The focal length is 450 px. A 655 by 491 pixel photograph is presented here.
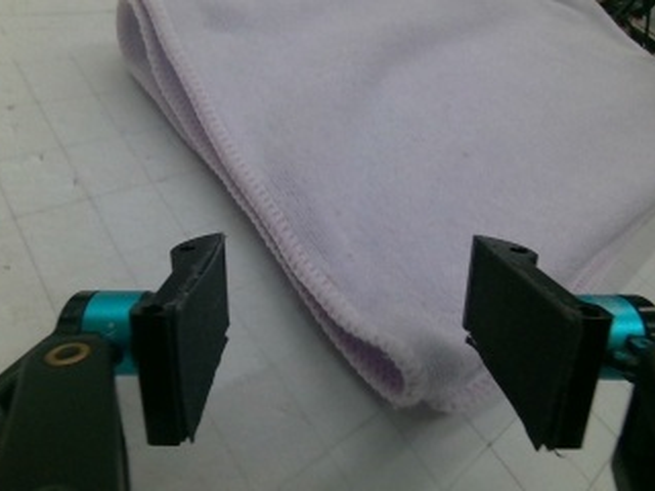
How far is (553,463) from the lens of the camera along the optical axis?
0.125m

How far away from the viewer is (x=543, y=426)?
0.242ft

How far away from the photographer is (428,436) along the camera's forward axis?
0.386 feet

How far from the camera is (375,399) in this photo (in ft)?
0.385

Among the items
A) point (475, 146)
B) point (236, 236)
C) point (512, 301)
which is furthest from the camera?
point (475, 146)

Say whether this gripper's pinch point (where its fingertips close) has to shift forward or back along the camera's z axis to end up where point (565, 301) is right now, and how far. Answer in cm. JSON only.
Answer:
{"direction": "back", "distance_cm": 4.0}

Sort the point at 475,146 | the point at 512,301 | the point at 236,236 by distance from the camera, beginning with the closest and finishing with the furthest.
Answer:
the point at 512,301 → the point at 236,236 → the point at 475,146

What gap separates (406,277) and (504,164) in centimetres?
9.7

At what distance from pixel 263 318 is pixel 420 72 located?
0.150 meters

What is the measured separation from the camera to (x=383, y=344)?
93 mm

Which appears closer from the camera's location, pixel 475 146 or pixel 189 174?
pixel 189 174

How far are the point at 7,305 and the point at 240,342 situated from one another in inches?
2.25

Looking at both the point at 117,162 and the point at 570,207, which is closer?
the point at 117,162

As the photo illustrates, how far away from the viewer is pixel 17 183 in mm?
124

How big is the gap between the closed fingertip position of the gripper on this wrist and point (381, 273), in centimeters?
2.2

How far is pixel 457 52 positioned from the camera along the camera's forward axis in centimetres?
23.9

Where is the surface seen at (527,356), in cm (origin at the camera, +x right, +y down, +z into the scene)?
(3.5, 2.0, 8.0)

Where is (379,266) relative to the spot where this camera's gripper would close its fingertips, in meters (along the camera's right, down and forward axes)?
(0.012, -0.001, 0.020)

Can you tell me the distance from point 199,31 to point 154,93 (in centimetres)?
2.9

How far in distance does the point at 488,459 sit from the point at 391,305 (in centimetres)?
4.8

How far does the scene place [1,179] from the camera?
0.405ft

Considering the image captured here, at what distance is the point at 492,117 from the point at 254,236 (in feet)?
0.470

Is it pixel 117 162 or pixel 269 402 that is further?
pixel 117 162

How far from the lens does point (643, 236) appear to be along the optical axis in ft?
0.697

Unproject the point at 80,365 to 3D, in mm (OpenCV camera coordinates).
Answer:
(-34, 17, 59)

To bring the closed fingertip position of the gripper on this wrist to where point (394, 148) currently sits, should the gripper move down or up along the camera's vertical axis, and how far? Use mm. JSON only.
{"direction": "up", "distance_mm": 46}

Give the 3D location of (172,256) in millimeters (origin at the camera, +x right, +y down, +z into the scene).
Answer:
(-30, 2, 85)
